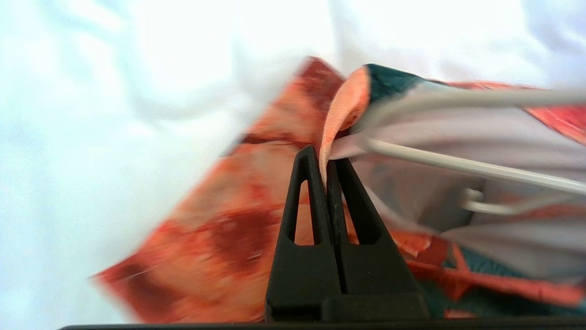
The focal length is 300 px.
Question: Quick one: depth of the spot at x=545, y=169? A rough figure will do.
Answer: approx. 152 mm

Question: quick q: the spot at x=326, y=66 under 400 mm from the cam?
Answer: yes

Question: Which is more close to camera, the spot at x=528, y=235 or the spot at x=530, y=72?
Answer: the spot at x=528, y=235

Question: How far is the spot at x=250, y=177 from me, looking through this camera? A rough figure will do.
Answer: approx. 163 mm

Question: is the camera less than 70 mm away from the spot at x=157, y=74
Answer: no

Question: I'd like the distance from the camera to the spot at x=32, y=260. A rough figure will do.
Answer: approx. 157 mm

Question: What is the direct line distance between the spot at x=250, y=177 and the spot at x=326, y=66? A rough figure will do.
Answer: approx. 75 mm

